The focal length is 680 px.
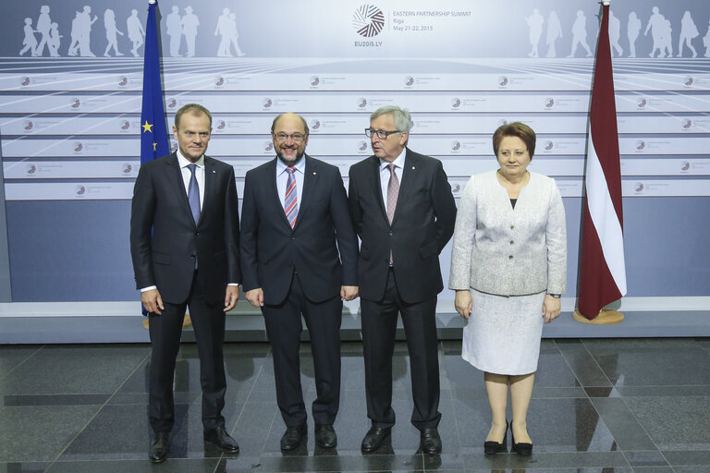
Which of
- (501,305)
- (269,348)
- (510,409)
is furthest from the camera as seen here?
(269,348)

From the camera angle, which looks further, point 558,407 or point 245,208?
point 558,407

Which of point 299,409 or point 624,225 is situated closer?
point 299,409

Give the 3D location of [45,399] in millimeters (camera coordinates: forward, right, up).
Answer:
(3988, -1803, -951)

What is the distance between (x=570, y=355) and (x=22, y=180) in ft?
13.6

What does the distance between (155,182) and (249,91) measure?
2.09m

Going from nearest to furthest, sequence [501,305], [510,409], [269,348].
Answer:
[501,305] < [510,409] < [269,348]

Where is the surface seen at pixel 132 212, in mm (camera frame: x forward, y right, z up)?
(3072, -999, 106)

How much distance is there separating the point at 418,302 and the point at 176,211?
3.82 feet

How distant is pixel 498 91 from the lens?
16.3 ft

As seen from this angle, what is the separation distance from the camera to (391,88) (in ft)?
16.3

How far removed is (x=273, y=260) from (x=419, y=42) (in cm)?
248

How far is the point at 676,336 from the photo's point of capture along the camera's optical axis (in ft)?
16.1

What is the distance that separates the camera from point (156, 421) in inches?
128

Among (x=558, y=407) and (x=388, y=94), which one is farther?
(x=388, y=94)

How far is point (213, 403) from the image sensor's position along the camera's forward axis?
10.8ft

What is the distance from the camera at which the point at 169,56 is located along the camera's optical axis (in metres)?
4.94

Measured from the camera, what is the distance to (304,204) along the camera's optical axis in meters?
3.08

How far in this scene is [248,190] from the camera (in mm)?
3127

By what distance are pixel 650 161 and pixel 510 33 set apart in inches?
55.4

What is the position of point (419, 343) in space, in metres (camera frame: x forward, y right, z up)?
(3.15, 0.30, -0.49)

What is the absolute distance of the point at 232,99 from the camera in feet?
16.4

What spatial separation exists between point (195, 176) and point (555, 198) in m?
1.61
